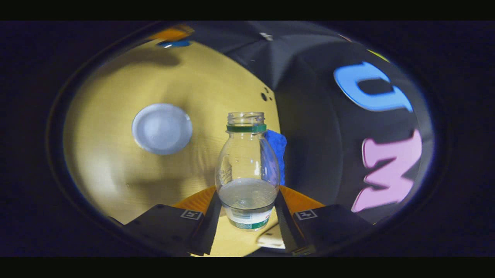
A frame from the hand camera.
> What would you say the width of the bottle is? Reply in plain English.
It's about 5.6 centimetres across.
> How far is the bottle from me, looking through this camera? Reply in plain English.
Estimated at 9.9 centimetres.
